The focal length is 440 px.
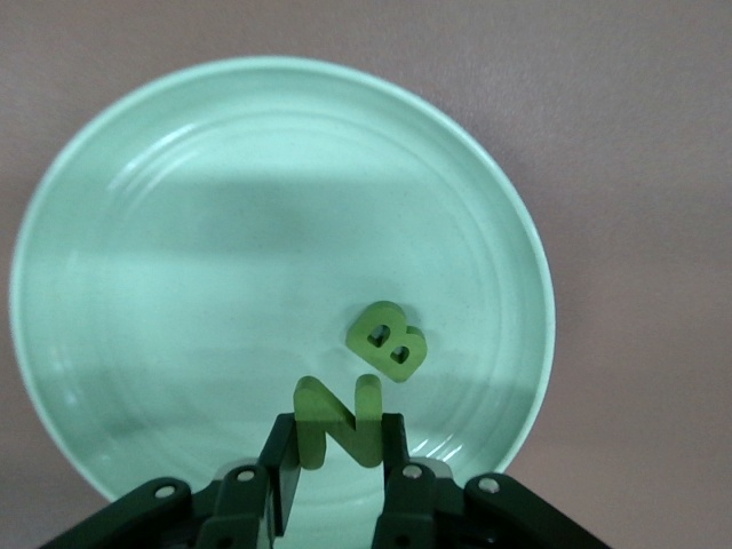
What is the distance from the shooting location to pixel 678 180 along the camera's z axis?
16.9cm

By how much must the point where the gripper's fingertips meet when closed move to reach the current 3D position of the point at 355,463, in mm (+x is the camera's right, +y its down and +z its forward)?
(5, 22, 28)

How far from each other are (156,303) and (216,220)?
4.4cm

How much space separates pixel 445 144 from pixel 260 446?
0.483 feet

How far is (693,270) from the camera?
0.178 m

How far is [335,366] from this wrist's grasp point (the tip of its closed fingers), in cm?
3.1

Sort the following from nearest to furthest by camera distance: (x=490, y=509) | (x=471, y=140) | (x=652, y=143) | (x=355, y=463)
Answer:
(x=490, y=509) < (x=471, y=140) < (x=652, y=143) < (x=355, y=463)

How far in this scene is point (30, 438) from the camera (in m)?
0.199

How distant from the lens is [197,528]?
0.340ft

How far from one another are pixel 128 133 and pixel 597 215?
0.570 feet

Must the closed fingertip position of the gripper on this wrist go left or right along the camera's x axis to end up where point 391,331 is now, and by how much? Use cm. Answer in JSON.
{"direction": "right", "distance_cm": 2.0}

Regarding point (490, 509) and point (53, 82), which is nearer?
point (490, 509)

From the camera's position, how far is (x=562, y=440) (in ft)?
0.648

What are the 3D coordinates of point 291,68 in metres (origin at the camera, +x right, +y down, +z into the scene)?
(-0.024, -0.065, 0.137)

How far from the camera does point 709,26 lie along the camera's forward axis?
15.6 cm

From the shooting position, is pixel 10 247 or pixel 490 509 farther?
pixel 10 247

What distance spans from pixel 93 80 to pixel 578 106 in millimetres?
179

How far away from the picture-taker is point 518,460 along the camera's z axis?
0.657 feet

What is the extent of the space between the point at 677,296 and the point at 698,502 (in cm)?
10.4

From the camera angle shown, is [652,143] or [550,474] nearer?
[652,143]

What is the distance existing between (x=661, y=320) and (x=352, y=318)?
5.07 inches

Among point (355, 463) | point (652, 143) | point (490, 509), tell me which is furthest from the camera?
point (355, 463)

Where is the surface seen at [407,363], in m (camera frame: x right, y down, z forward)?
(0.016, 0.035, 0.176)

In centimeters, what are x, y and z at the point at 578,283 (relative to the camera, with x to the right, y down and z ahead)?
(8.5, 0.3, 17.9)

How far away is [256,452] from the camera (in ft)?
0.638

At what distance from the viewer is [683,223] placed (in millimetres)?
173

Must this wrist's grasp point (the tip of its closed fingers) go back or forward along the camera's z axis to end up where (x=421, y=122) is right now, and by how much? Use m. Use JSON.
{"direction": "back", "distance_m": 0.018}
